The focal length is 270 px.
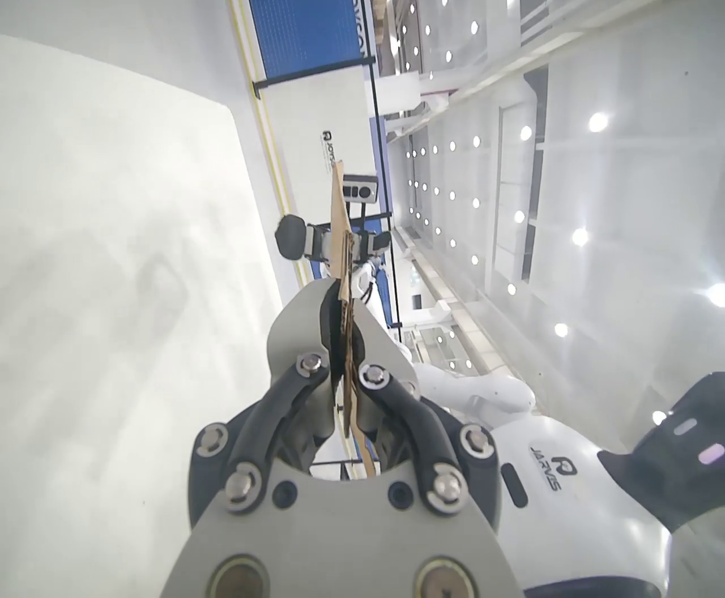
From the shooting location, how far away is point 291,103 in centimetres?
261.9

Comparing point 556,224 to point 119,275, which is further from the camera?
point 556,224

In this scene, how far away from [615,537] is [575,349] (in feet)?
15.72

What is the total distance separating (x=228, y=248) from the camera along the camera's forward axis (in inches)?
20.27

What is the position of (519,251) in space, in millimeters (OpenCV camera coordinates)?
(3131, -955, 4805)

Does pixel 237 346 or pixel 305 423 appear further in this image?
pixel 237 346

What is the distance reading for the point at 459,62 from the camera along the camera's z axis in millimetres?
4940

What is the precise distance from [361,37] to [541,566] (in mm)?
3475

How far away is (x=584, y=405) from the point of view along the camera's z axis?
3808 mm

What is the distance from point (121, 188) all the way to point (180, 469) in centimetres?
33.4

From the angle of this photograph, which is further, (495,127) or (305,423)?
(495,127)

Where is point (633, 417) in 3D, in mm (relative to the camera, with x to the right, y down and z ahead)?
(3624, 1434, 3129)

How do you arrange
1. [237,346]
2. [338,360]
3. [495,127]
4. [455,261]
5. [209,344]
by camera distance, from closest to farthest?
[338,360]
[209,344]
[237,346]
[495,127]
[455,261]

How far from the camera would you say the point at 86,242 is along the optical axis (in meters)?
0.24

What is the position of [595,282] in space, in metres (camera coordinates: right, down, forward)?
(3.391, -0.296, 3.520)

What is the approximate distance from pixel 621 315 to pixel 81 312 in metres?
4.78

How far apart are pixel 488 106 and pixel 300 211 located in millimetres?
4502

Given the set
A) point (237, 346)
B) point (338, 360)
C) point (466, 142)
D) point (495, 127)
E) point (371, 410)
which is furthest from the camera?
point (466, 142)

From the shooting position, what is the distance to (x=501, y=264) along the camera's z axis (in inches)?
209.96

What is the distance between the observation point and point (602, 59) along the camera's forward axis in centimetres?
287.2

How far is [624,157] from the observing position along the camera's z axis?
290.3 centimetres

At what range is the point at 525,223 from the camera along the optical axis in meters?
4.60

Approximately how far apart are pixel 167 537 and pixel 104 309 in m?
0.26
